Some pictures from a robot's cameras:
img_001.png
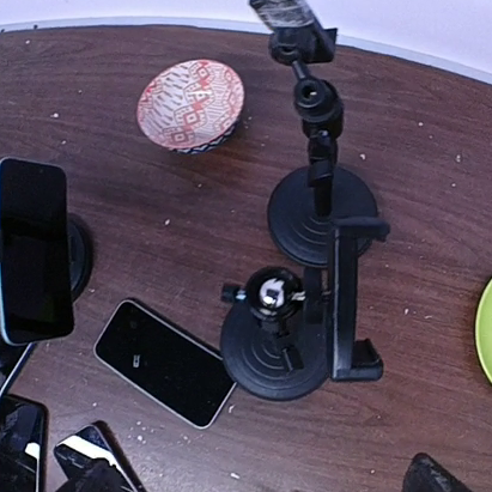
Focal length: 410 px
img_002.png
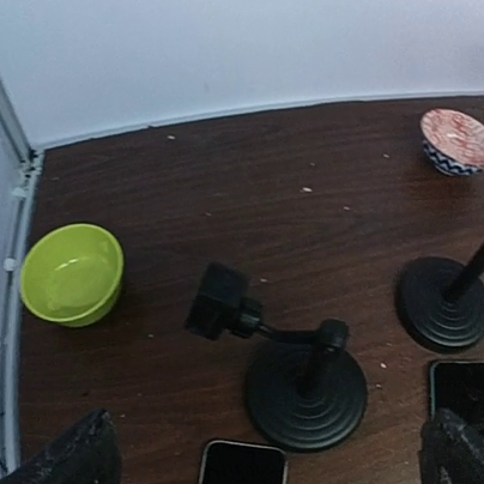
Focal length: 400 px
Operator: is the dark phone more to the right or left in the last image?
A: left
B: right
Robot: B
